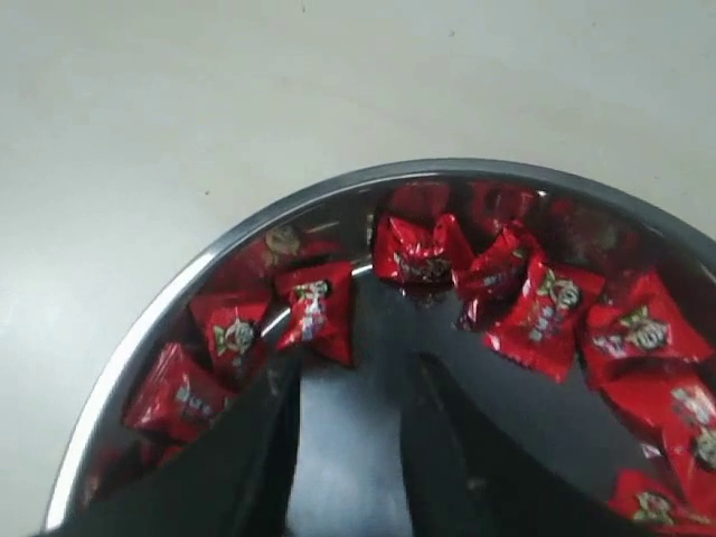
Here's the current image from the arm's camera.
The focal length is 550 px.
Prompt: Check: the spot at column 60, row 50 nearer than 32 inches to camera? True or false?
Response: True.

Prompt: The spot at column 411, row 207 or the spot at column 233, row 459: which one is nearer the camera?
Response: The spot at column 233, row 459.

Prompt: Tell me how far it is between the spot at column 333, row 498 and the spot at column 507, row 106. Round it.
Response: 7 inches.

Prompt: Give me the depth of the spot at column 333, row 498. Round it.
Response: 7 inches.

